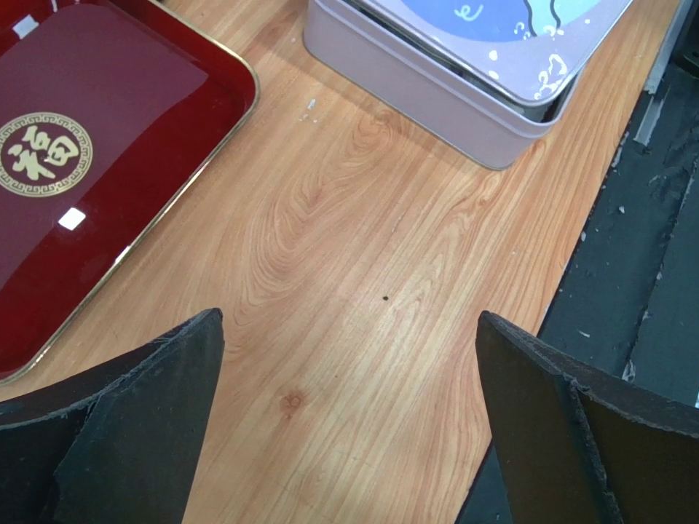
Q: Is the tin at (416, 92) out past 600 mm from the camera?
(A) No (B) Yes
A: A
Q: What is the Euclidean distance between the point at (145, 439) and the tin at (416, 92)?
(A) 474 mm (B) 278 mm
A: B
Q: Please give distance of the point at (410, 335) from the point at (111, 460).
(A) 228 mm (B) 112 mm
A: A
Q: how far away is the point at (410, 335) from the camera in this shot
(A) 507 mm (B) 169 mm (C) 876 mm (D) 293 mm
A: D
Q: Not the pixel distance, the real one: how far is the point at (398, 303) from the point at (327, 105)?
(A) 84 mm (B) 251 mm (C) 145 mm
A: C
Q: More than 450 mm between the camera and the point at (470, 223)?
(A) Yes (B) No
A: B
